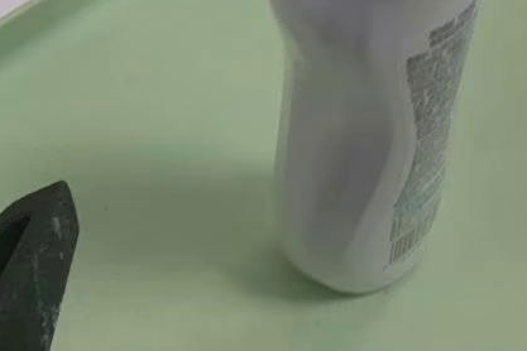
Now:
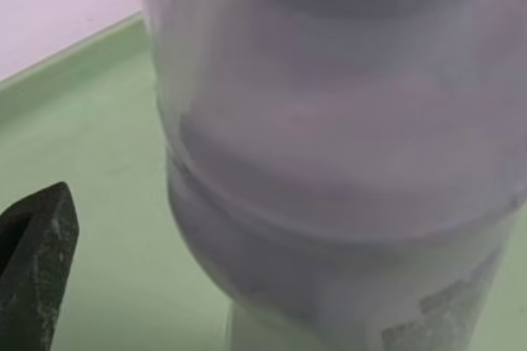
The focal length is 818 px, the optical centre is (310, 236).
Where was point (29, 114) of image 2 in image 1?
[70, 16]
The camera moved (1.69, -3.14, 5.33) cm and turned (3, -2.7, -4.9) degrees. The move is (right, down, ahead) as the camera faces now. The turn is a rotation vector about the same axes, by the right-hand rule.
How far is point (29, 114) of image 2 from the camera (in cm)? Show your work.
Match in image 1: (70, 16)
Lens distortion: small
Without the rotation = (70, 16) rotated by (-3, 2.7, 4.9) degrees = (131, 46)
Parallax in x = 131 - 29 = 102 px
Pixels from centre = 131 - 310 = -179 px
Depth = (focal length × move right - pixels from centre × move ahead) / parallax = (818 × 1.69 - (-179) × 5.33) / 102 = (1382.42 - (-954.07)) / 102 = 2336.49 / 102 = 22.9 cm
